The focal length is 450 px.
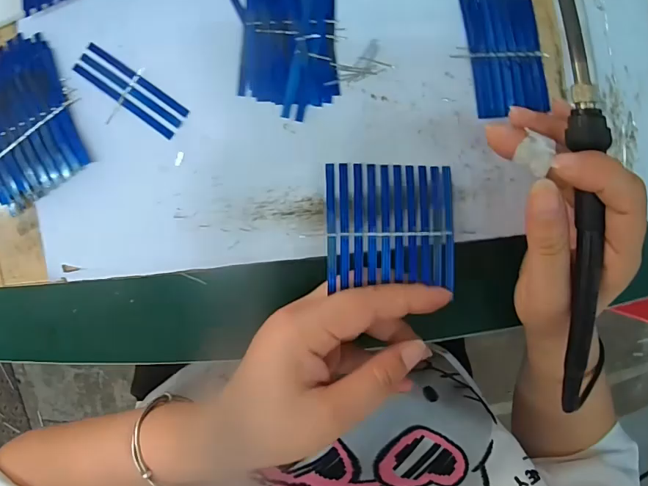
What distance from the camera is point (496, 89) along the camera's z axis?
22.6cm

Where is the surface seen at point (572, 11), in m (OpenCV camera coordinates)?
(0.118, -0.100, 0.162)

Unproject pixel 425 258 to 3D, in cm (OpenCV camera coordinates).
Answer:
(5.3, 0.8, 22.9)

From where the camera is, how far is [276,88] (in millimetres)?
214

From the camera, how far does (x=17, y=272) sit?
0.221m

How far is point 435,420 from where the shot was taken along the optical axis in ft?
0.917

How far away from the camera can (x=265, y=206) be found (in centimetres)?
22.7

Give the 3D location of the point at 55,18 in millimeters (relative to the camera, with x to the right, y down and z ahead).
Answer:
(-142, -125, 193)

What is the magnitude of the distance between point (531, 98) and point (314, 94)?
0.124 metres

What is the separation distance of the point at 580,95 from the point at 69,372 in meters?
1.241

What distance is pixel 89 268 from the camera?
0.735 ft

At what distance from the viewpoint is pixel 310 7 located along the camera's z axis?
0.208 m

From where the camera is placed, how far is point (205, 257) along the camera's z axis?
0.753 feet

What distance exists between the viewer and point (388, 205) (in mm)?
226
